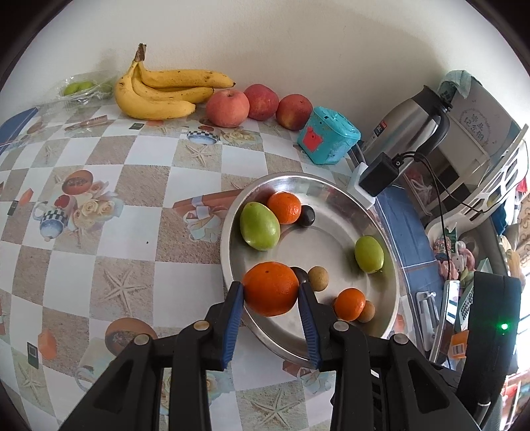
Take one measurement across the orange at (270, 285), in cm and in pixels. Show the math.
Real span ≈ 3.4 cm
Endpoints: (267, 262), (275, 315)
Apparent span = √((275 − 267)² + (315 − 262)²) = 54 px
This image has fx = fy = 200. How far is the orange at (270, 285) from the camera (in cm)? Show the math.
Distance = focal length × real span / apparent span = 200 × 3.4 / 54 = 12.6 cm
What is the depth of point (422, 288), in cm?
30.3
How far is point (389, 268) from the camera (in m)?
0.246
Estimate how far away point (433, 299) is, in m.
0.271
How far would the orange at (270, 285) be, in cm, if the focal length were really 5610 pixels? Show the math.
Distance = focal length × real span / apparent span = 5610 × 3.4 / 54 = 353.2 cm
